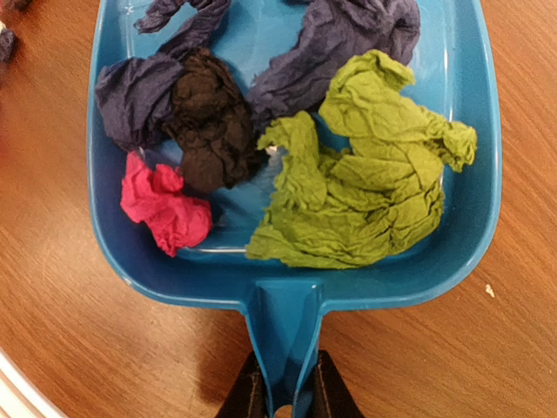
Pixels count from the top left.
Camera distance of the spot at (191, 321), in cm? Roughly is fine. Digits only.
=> 11
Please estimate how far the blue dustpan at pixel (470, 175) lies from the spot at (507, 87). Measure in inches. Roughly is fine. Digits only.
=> 5
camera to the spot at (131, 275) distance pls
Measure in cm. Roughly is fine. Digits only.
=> 7
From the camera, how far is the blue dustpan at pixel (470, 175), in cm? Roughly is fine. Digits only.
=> 8
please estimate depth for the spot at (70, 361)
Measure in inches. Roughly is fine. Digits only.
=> 4
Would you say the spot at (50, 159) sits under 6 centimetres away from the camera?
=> No.
